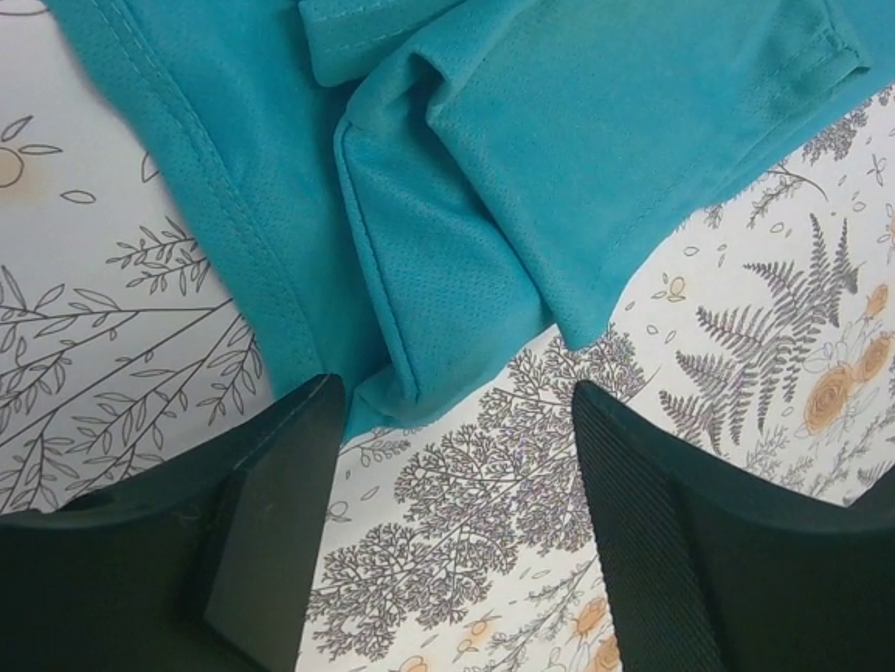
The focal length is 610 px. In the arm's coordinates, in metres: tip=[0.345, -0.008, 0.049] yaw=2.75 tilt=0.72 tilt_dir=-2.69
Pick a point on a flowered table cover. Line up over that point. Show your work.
Flowered table cover: pixel (785, 336)
Spot straight below the gripper: (438, 379)
Offset right in the picture: about 0.200 m
Offset up in the picture: about -0.039 m, after correcting for the viewing angle (in raw pixels, the point is above the landing spot)
Picture right, in the arm's axes = (cos(yaw), sin(yaw)) = (cos(2.75), sin(2.75)) = (-0.924, 0.382)
Picture up, in the arm's axes = (-sin(yaw), cos(yaw)) = (-0.382, -0.924)
Move = offset right * picture right + offset up * picture up = 0.200 * (-0.924, 0.382) + (-0.039) * (-0.382, -0.924) = (-0.170, 0.112) m
Target = tip + move = (0.345, -0.008) + (-0.170, 0.112) = (0.175, 0.104) m
Distance to move = sqrt((-0.170)^2 + 0.112^2) = 0.204 m
Already lined up (within 0.02 m)? 0.204 >= 0.02, so no
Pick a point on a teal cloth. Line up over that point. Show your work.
Teal cloth: pixel (427, 148)
Spot straight below the gripper: (438, 379)
Offset right in the picture: about 0.003 m
Offset up in the picture: about 0.056 m
Picture right, in the arm's axes = (cos(yaw), sin(yaw)) = (cos(2.75), sin(2.75)) = (-0.924, 0.382)
Picture up, in the arm's axes = (-sin(yaw), cos(yaw)) = (-0.382, -0.924)
Move = offset right * picture right + offset up * picture up = 0.003 * (-0.924, 0.382) + 0.056 * (-0.382, -0.924) = (-0.024, -0.051) m
Target = tip + move = (0.345, -0.008) + (-0.024, -0.051) = (0.321, -0.059) m
Distance to move = sqrt((-0.024)^2 + (-0.051)^2) = 0.056 m
Already lined up (within 0.02 m)? 0.056 >= 0.02, so no
